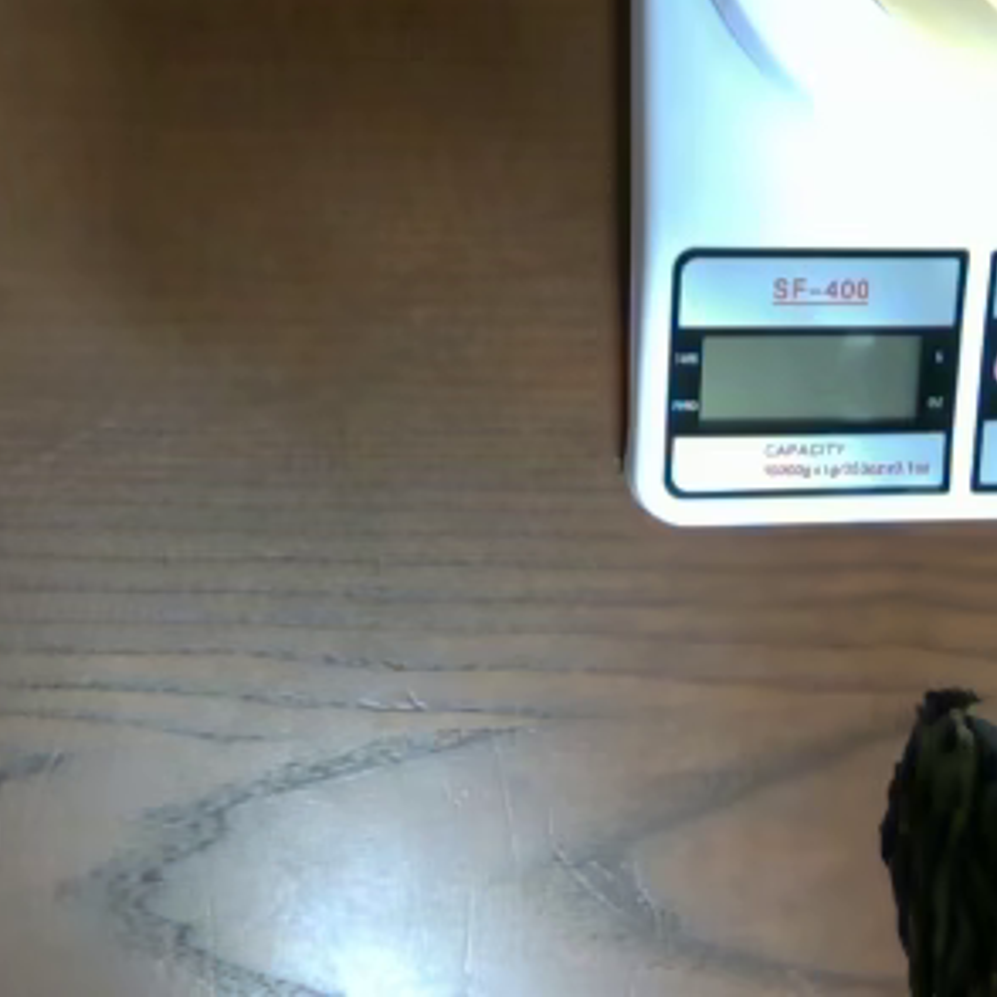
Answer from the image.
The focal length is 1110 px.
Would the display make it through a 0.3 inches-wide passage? No
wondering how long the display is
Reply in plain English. I'd put the display at 2.0 inches.
